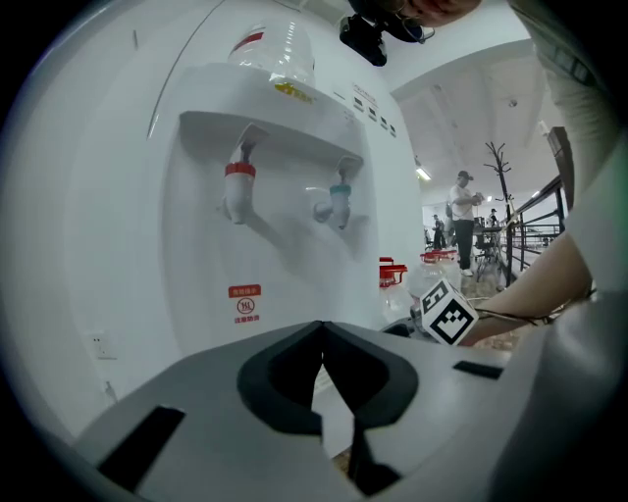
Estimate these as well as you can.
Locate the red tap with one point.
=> 236,187
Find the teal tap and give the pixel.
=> 339,199
